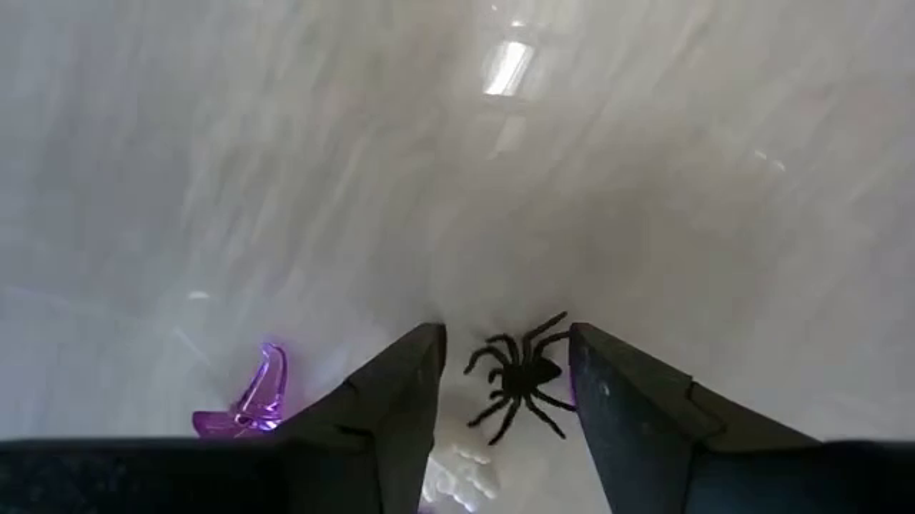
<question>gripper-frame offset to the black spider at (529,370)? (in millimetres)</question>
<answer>right: 5, down: 1 and back: 10</answer>
